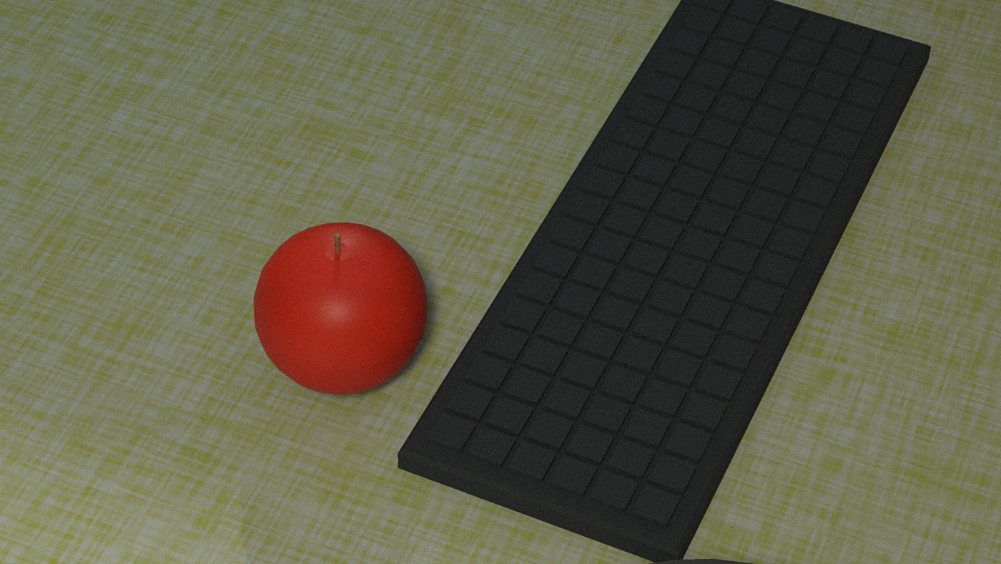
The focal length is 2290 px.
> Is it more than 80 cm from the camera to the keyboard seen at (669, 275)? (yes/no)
Yes.
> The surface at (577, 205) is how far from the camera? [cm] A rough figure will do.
About 108 cm.
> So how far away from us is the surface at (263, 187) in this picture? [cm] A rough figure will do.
About 111 cm.
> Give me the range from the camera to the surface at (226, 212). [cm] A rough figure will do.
About 110 cm.
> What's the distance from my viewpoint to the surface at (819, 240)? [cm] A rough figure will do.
About 108 cm.
